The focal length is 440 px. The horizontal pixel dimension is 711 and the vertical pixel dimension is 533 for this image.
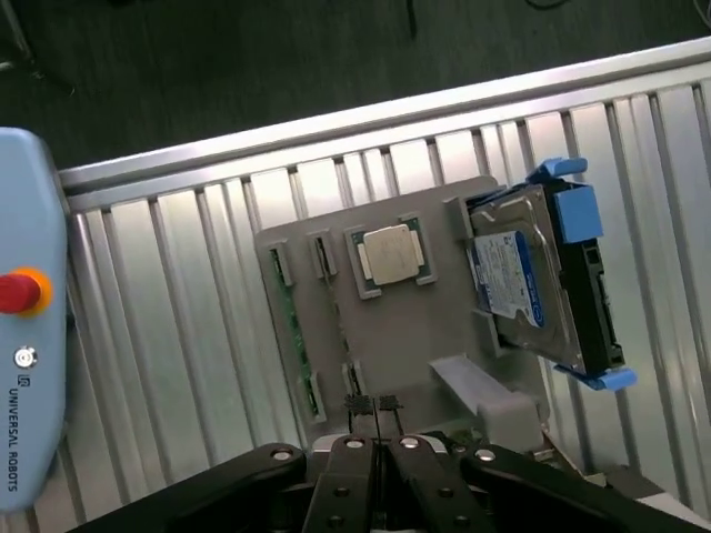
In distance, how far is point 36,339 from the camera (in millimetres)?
328

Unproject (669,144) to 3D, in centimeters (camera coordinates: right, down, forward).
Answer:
(27.7, -11.1, 38.0)

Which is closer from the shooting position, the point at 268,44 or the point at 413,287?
the point at 413,287

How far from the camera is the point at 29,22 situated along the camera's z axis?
1186 millimetres

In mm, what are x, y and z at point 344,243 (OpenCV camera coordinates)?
(-8, -23, 362)

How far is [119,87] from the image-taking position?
1.194 metres

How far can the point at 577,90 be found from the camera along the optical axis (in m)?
0.378

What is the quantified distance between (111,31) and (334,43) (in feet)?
2.021

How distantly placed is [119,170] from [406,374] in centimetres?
29.3

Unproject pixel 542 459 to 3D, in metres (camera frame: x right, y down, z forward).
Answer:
(0.128, 0.128, 0.295)

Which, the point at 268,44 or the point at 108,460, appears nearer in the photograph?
the point at 108,460

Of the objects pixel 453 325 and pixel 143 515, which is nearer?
pixel 143 515

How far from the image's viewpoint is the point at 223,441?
1.210ft

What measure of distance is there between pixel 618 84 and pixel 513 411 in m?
0.315

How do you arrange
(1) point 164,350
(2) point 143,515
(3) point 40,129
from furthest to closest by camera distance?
1. (3) point 40,129
2. (1) point 164,350
3. (2) point 143,515

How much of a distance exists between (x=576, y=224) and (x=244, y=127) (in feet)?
3.728

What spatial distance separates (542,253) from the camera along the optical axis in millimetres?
232

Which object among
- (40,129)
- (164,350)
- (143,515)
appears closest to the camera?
(143,515)

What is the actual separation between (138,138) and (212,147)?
99.3 cm

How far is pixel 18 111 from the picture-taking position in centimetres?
118.4

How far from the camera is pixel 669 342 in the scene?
0.384m

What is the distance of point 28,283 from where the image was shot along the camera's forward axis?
0.313 meters

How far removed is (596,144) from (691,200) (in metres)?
0.099
